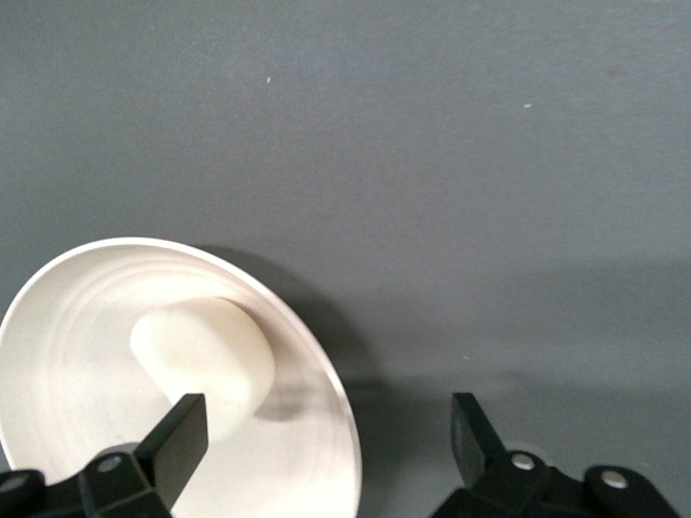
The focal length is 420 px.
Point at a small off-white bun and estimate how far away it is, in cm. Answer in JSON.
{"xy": [195, 344], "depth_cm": 18.1}
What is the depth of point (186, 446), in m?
0.13
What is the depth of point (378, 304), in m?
0.19
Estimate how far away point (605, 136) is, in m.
0.16
